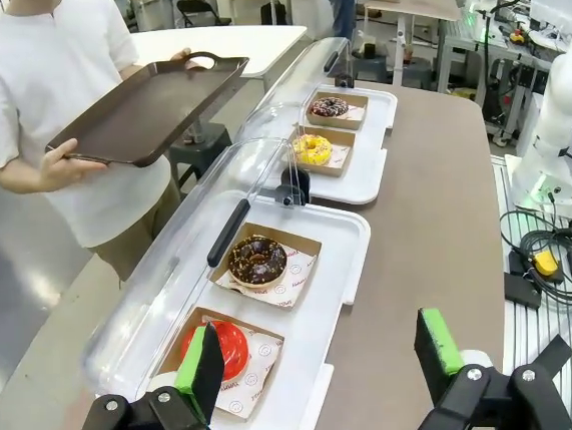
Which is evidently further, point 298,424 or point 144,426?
point 298,424

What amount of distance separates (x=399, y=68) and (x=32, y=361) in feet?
8.603

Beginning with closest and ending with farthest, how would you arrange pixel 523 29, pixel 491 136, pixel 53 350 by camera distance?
pixel 53 350
pixel 523 29
pixel 491 136

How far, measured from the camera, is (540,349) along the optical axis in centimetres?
57.9

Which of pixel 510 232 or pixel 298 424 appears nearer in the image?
pixel 298 424

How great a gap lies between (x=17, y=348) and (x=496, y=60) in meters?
3.568

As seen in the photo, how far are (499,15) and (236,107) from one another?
2.339 meters

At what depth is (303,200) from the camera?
0.645 m

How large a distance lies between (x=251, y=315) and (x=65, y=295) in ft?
5.113

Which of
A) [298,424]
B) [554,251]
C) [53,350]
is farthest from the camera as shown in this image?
[53,350]

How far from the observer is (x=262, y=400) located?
17.06 inches

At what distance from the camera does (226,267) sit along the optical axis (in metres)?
0.568

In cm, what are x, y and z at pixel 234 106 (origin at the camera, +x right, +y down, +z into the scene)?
(-39.9, -84.6, 273.7)

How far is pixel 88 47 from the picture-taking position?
1.986 feet

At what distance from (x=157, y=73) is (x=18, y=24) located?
0.372 metres

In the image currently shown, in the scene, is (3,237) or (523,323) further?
(3,237)

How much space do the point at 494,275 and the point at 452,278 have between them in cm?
8.3

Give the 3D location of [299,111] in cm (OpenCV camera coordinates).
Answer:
(2.2, -17.2, 59.0)

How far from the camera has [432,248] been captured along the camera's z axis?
0.600m

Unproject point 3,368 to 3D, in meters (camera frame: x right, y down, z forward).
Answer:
(-1.419, 0.765, 1.302)

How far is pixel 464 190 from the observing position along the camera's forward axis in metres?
0.694

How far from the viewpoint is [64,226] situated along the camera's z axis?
197.4 cm

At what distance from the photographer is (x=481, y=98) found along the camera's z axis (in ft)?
7.197
